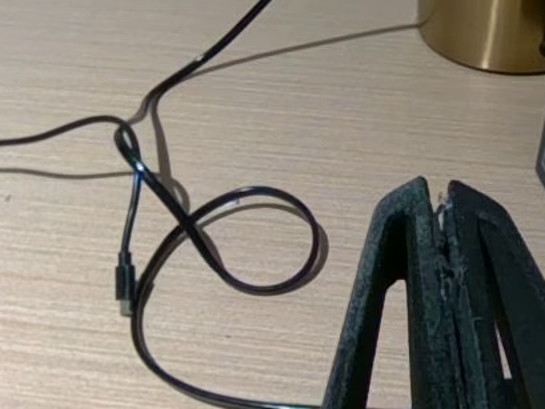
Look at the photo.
* **the spot at [195, 260]–the spot at [132, 273] distance (cm):** 3
* **the spot at [20, 275]–the spot at [275, 57] distance (cm):** 23
* **the spot at [432, 41]–the spot at [111, 76] distance (cm):** 21
* **the spot at [111, 76] depth value (cm):** 57
